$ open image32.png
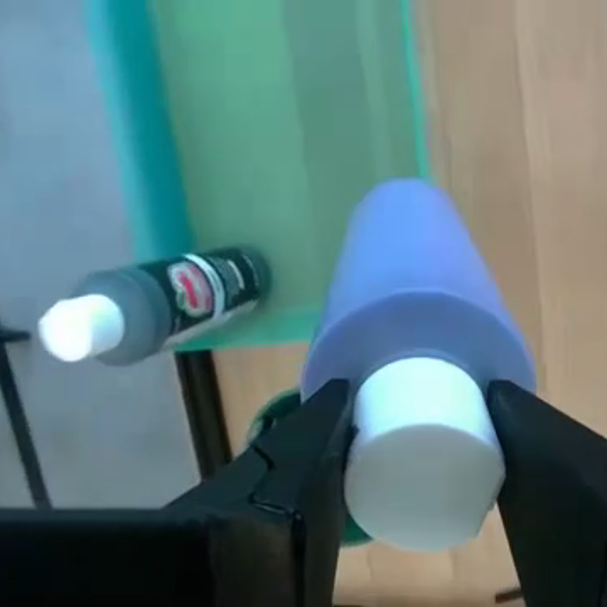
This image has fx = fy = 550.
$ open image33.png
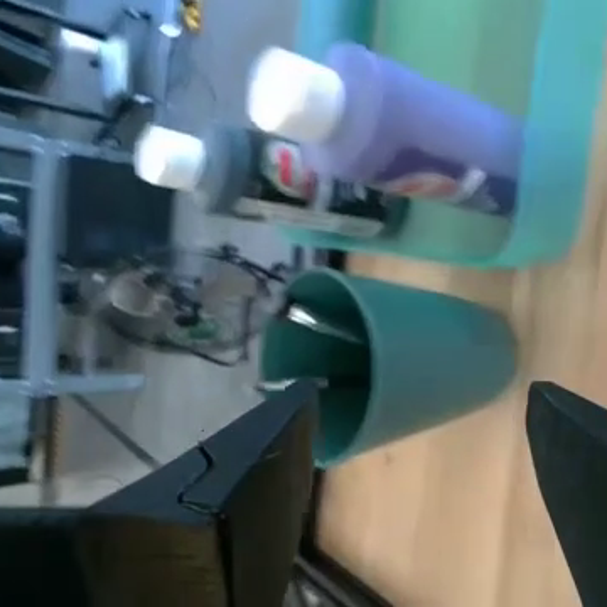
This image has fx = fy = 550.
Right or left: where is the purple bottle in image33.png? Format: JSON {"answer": "right"}
